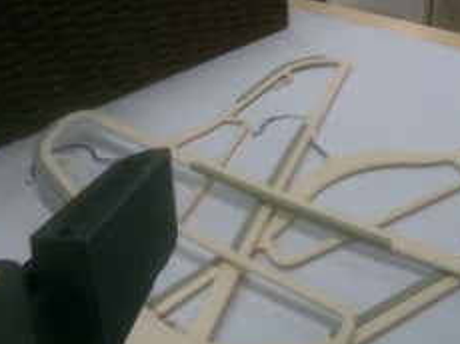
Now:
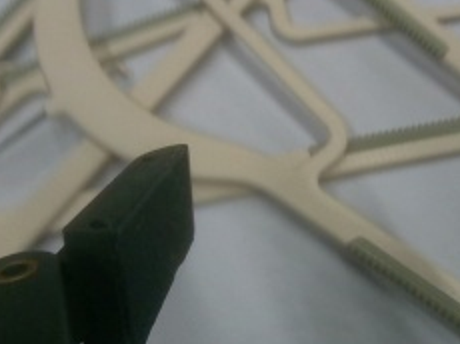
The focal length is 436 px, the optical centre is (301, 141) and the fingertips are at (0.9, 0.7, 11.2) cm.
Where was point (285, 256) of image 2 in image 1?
out of view
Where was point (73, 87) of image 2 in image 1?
[145, 342]
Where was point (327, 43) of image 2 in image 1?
[311, 261]
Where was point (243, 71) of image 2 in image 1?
[260, 297]
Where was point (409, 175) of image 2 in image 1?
[403, 329]
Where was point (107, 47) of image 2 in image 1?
[156, 308]
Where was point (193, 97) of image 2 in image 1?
[230, 325]
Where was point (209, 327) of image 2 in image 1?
out of view
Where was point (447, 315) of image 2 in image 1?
out of view
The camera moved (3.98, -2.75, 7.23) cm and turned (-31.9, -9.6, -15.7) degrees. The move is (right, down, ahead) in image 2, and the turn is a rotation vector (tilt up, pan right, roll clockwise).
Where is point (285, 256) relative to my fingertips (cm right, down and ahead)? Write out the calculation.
In image 1: out of view, so can't triangulate
Estimated depth ≈ 14.1 cm
Right of the camera = (x - centre x) · depth / focal length = (285 - 301) · 14.1 / 436 = -0.5 cm
Down from the camera = (y - centre y) · depth / focal length = (256 - 141) · 14.1 / 436 = 3.7 cm
Offset = (right, down, depth) - fingertips = (-0.5, 3.7, 14.1) - (0.9, 0.7, 11.2) = (-1.4, 3.0, 2.9) cm
Would the fingertips close on that exact spot? no
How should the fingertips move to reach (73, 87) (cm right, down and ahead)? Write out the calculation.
In image 1: (145, 342)
Lens distortion: small
With the camera's turn undone = (145, 342) rotated by (31.9, 9.6, 15.7) degrees = (220, 51)
Parallax in x = 220 - 73 = 147 px
Pixels from centre = 220 - 301 = -81 px
Depth = (focal length · move right - pixels from centre · move ahead) / parallax = (436 · 3.98 - (-81) · 7.23) / 147 = (1735.28 - (-585.63)) / 147 = 2320.91 / 147 = 15.8 cm
Right of the camera = (x - centre x) · depth / focal length = (73 - 301) · 15.8 / 436 = -8.3 cm
Down from the camera = (y - centre y) · depth / focal length = (87 - 141) · 15.8 / 436 = -2.0 cm
Offset = (right, down, depth) - fingertips = (-8.3, -2.0, 15.8) - (0.9, 0.7, 11.2) = (-9.2, -2.7, 4.6) cm
Would the fingertips close on that exact spot? no
